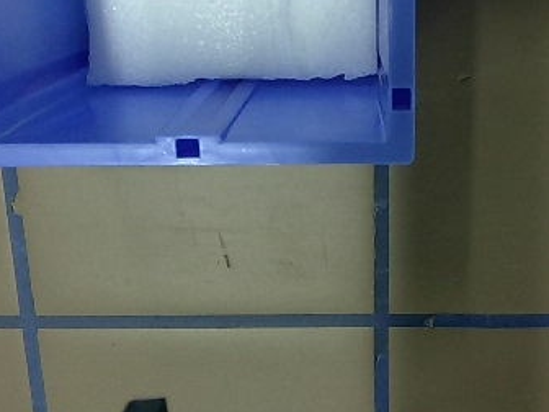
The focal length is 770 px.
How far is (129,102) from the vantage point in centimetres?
42.5

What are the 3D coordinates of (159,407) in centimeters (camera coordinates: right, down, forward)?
(-2.0, 3.4, 13.7)

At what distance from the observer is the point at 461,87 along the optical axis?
46.5 centimetres

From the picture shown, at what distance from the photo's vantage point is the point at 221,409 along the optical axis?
571 millimetres

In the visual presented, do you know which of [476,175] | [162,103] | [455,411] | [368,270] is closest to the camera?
[162,103]

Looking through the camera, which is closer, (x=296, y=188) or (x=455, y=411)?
(x=296, y=188)

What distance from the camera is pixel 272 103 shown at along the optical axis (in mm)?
407

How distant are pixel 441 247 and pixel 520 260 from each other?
5.4 centimetres

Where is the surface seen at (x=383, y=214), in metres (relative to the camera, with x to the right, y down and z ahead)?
(0.072, 0.006, 0.503)

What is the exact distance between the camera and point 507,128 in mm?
472

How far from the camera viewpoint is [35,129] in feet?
1.241

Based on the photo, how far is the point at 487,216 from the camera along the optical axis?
1.625ft

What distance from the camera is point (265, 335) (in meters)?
0.545

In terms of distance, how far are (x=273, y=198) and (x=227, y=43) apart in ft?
0.378

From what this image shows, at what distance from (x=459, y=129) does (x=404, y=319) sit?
0.459ft

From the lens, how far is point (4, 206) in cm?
52.9

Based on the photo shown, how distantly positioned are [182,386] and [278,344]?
79mm

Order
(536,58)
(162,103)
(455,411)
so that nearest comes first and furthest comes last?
(162,103) → (536,58) → (455,411)

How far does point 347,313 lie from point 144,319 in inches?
5.57

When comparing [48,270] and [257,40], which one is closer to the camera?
[257,40]

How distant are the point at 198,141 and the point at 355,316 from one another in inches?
9.18

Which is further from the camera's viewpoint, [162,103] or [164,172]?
[164,172]

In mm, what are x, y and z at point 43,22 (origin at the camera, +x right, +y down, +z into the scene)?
(-121, -97, 405)
